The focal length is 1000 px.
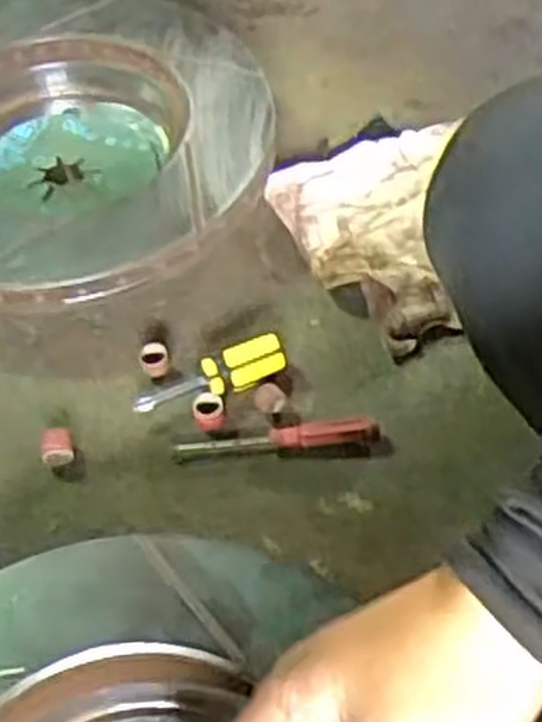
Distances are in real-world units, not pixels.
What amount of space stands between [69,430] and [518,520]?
28.6 centimetres

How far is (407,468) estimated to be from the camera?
49.1 cm

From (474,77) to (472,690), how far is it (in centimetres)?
49.0

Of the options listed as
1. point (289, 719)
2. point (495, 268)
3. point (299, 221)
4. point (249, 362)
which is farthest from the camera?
point (299, 221)

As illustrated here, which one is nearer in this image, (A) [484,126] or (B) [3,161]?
(A) [484,126]

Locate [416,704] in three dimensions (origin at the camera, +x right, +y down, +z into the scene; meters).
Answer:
(0.040, 0.093, 0.269)

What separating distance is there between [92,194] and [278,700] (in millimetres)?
368

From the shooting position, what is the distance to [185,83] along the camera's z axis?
1.983 feet

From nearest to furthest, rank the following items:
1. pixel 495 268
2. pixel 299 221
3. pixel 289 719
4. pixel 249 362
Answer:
pixel 289 719
pixel 495 268
pixel 249 362
pixel 299 221

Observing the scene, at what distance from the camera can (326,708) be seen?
0.292m

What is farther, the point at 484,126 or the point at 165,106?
the point at 165,106

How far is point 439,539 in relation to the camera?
471 mm

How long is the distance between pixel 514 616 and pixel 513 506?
0.031 metres

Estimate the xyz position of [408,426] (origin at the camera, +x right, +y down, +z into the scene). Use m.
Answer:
(0.070, 0.033, 0.503)

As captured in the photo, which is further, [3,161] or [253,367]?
[3,161]

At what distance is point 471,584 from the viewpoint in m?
0.278

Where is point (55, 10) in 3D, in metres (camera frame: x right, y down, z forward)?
(-0.138, -0.224, 0.646)

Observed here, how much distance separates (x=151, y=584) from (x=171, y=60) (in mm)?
345

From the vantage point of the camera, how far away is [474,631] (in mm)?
275

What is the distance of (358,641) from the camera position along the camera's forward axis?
0.952ft

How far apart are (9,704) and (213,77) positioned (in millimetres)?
380

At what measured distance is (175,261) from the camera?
0.534 m

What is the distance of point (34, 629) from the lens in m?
0.396
